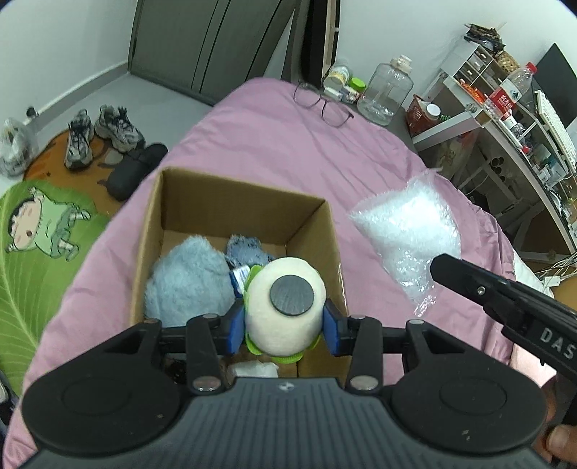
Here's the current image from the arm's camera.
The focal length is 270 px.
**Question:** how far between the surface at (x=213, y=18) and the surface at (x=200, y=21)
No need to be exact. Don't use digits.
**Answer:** seventy-one millimetres

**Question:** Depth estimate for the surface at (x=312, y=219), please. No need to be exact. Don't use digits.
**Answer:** two hundred seventy-one millimetres

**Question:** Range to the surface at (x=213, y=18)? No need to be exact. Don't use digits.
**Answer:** eight hundred fifty-seven millimetres

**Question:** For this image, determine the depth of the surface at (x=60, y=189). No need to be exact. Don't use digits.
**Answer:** six hundred sixty-three millimetres

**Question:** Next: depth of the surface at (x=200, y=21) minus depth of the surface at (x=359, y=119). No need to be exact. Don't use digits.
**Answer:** two hundred ninety-nine millimetres

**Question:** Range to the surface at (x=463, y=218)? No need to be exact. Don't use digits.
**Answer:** five hundred fifty-six millimetres

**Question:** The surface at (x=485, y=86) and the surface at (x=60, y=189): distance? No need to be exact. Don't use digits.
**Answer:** one thousand five hundred forty-six millimetres

